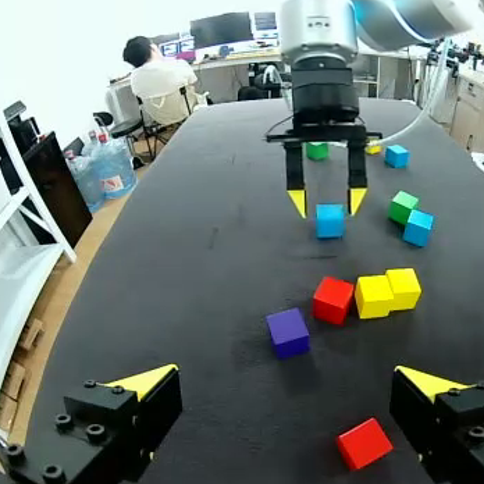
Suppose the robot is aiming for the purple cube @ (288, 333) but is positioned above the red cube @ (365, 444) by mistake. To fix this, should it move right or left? left
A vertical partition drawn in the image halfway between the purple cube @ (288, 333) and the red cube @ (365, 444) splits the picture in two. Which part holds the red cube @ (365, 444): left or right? right
